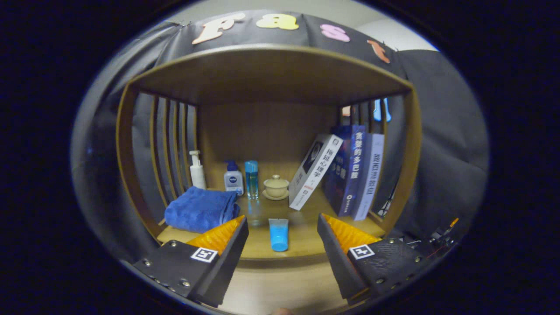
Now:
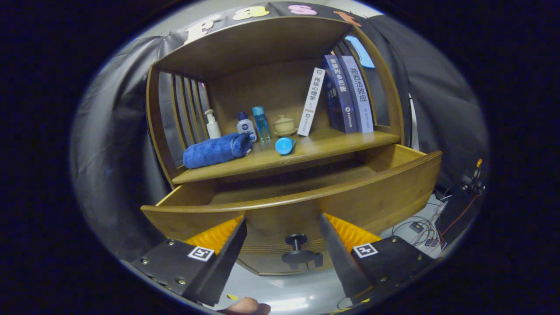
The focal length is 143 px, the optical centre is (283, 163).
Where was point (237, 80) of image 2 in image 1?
[235, 114]
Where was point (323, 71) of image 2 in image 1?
[340, 141]
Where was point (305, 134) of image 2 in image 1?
[297, 209]
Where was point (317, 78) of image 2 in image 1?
[330, 151]
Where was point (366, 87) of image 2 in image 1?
[379, 178]
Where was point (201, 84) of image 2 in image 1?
[191, 108]
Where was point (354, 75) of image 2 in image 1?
[374, 164]
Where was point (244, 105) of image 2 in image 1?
[237, 146]
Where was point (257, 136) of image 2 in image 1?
[244, 190]
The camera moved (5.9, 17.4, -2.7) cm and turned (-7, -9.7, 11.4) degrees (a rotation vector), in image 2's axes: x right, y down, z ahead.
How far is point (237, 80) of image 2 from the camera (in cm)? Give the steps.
Same point in image 1: (235, 114)
Lens distortion: too large to triangulate
Depth by eye ~ 48.0 cm
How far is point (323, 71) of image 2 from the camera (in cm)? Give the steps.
Same point in image 1: (340, 141)
Lens distortion: too large to triangulate
Depth by eye ~ 32.3 cm
